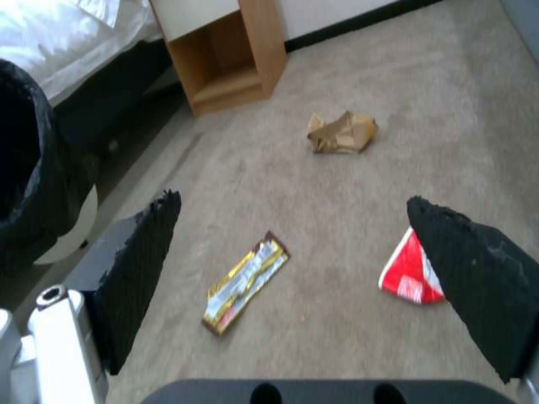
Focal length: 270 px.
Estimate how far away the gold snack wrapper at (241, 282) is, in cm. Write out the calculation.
Actual size ≈ 6.7 cm
Opposite edges: (229, 271), (255, 294)
Size in the image = sqrt((255 - 229)^2 + (294 - 271)^2) = 35 px
Distance from the camera = focal length * actual size / size in the image = 270 * 6.7 / 35 = 51.7 cm
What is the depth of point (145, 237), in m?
0.091
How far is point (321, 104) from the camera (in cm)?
93.8
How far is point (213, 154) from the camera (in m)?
1.003
